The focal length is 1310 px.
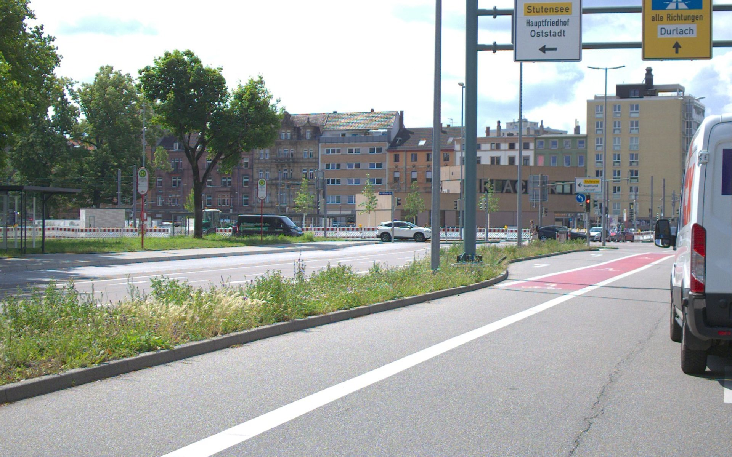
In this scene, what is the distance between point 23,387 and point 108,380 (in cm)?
124

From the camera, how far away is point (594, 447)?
337 inches

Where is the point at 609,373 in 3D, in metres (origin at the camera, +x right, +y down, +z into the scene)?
(2.38, 1.44, 12.63)

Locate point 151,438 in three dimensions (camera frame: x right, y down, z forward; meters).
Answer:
(-1.35, 1.36, 8.31)

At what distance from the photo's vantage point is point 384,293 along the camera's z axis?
20.2 m

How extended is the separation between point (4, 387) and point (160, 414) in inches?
48.8

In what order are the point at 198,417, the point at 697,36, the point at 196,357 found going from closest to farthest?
the point at 198,417, the point at 196,357, the point at 697,36

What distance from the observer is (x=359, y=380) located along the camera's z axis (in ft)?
37.5

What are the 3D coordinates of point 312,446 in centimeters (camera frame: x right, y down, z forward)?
(-33, 141, 835)

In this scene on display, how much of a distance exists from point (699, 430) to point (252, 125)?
66580 millimetres

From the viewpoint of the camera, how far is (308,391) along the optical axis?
10.6m

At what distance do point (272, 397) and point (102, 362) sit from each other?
5.74 feet

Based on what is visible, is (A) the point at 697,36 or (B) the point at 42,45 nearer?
(A) the point at 697,36

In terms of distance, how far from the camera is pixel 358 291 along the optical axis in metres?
19.4

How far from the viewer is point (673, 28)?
33.2m

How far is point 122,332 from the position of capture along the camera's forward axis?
12.3 metres

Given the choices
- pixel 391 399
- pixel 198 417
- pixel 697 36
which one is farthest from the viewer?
pixel 697 36

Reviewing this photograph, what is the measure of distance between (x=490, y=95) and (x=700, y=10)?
18.8 ft

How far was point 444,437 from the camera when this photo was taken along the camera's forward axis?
872 cm

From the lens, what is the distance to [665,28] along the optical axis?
33.3m

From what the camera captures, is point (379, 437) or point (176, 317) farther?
point (176, 317)

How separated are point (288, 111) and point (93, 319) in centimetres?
6454

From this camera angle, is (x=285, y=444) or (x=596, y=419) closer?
(x=285, y=444)
